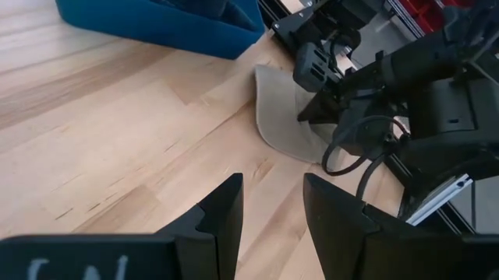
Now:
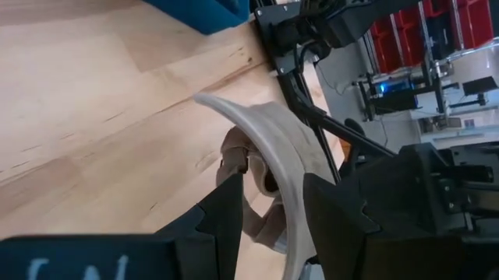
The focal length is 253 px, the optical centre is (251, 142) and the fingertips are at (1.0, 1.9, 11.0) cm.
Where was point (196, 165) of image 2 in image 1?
[254, 173]
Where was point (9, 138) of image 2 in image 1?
[100, 177]
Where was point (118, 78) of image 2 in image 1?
[168, 113]
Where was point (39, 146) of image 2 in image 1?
[121, 180]
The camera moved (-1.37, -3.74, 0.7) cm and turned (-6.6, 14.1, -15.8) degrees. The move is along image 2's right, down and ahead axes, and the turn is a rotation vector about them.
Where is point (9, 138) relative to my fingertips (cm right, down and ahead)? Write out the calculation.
Same point in image 1: (100, 177)
Lens distortion: small
Without the rotation = (100, 177) rotated by (6.6, -14.1, 15.8) degrees = (-1, 91)
Shift in y = 91 - 138 = -47 px
Pixels from centre = 91 - 142 = -51 px
Depth = (focal length · move down - pixels from centre · move ahead) / shift = (253 · (-3.74) - (-51) · 0.7) / (-47) = (-946.22 - (-35.7)) / (-47) = -910.52 / (-47) = 19.4 cm
Right of the camera ≈ -18.8 cm
Down from the camera ≈ -0.3 cm
From the fingertips = (right, down, depth) - fingertips = (-18.8, -0.3, 19.4) - (1.0, 1.9, 11.0) = (-19.8, -2.2, 8.4) cm
Would the fingertips close on that exact spot? no
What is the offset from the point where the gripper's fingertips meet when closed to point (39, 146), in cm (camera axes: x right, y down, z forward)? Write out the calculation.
Same point in image 1: (121, 180)
Lens distortion: small
Without the rotation = (121, 180) rotated by (6.6, -14.1, 15.8) degrees = (27, 102)
Shift in y = 102 - 146 = -44 px
Pixels from centre = 102 - 142 = -40 px
Depth = (focal length · move down - pixels from centre · move ahead) / shift = (253 · (-3.74) - (-40) · 0.7) / (-44) = (-946.22 - (-28)) / (-44) = -918.22 / (-44) = 20.9 cm
Right of the camera ≈ -17.8 cm
Down from the camera ≈ 0.3 cm
From the fingertips = (right, down, depth) - fingertips = (-17.8, 0.3, 20.9) - (1.0, 1.9, 11.0) = (-18.8, -1.6, 9.9) cm
Would the fingertips close on that exact spot? no
